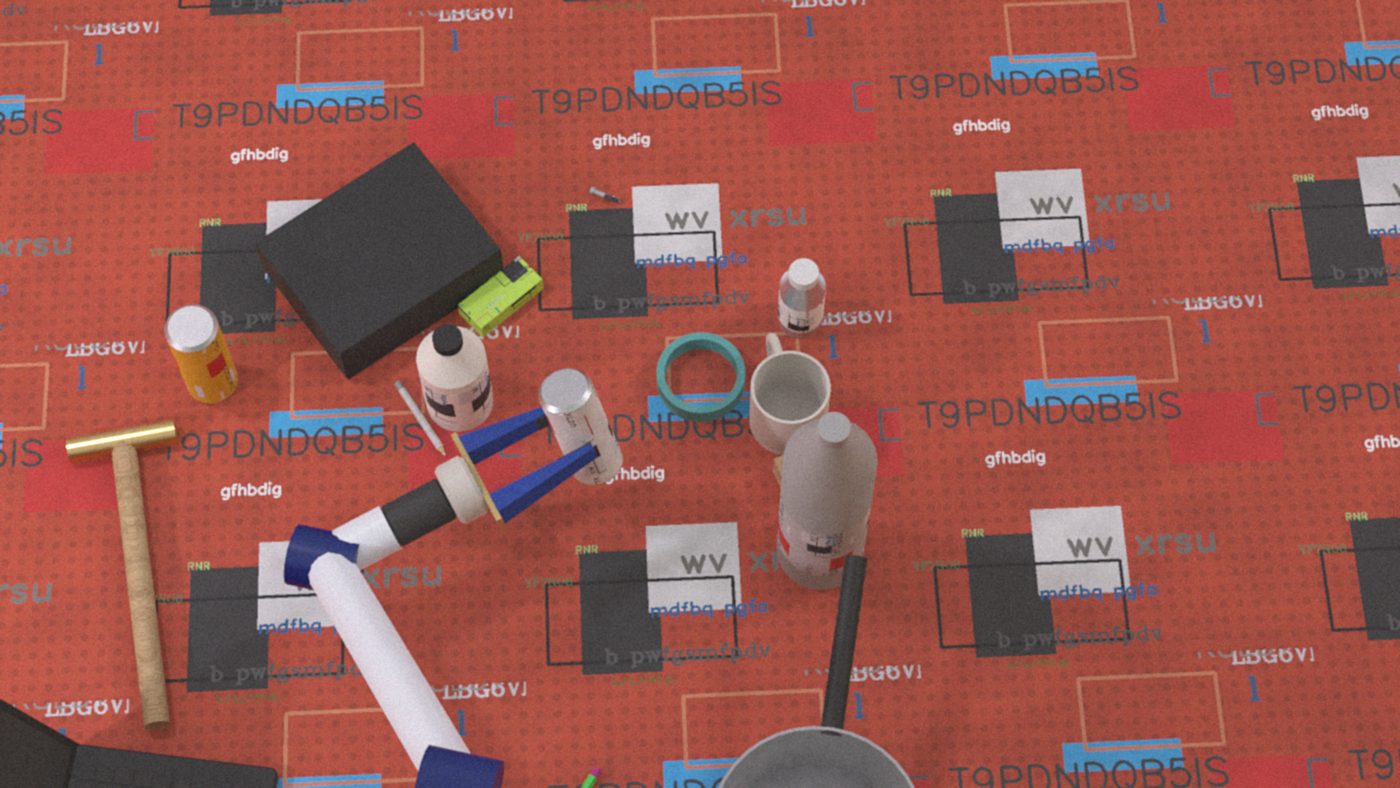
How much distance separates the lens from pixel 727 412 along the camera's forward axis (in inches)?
108.89

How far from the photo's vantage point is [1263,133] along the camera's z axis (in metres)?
2.90

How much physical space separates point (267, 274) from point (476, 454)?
1.230 ft

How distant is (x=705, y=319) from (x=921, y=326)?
0.23m

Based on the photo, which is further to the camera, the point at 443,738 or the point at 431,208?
the point at 431,208

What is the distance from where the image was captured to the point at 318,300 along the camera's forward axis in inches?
108.28

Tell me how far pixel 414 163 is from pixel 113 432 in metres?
0.42

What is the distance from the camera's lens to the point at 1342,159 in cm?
289.2

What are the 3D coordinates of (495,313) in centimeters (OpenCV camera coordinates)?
(-21.4, -8.4, 279.1)

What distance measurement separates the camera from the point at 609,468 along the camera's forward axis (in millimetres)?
2630

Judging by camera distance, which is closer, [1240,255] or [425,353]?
[425,353]

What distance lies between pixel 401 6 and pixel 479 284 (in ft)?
1.21

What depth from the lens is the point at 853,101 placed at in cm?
292.2

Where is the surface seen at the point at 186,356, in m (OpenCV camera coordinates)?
(-0.512, -0.037, 2.665)

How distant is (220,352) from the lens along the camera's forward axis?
2.69 metres

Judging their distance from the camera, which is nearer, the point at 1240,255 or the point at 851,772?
the point at 851,772

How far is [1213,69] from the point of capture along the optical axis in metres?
2.94

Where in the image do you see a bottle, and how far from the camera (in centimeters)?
(455, 378), 265.9 centimeters
